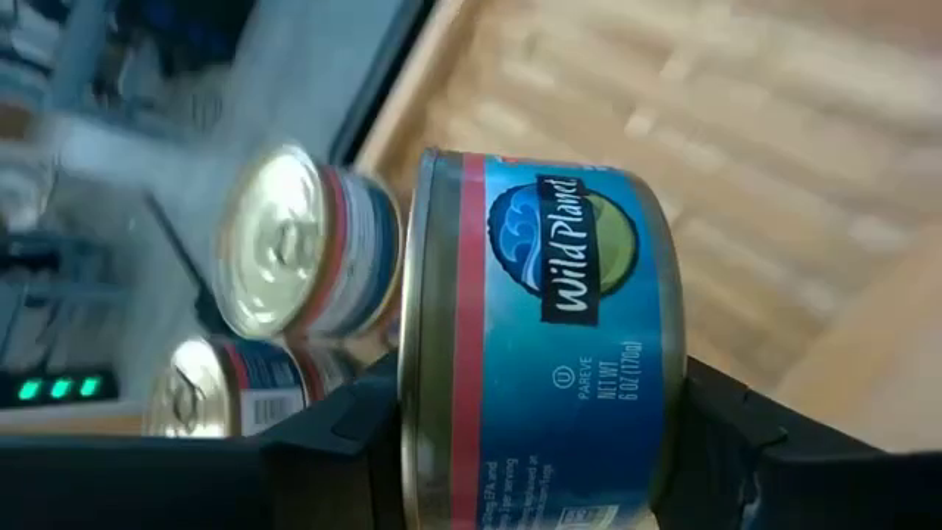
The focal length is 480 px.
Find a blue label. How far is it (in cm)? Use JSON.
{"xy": [574, 377], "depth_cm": 7.2}
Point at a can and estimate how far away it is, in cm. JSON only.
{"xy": [540, 361], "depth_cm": 7.2}
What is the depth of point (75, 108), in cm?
229.4
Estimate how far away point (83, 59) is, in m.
2.206
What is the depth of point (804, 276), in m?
0.157
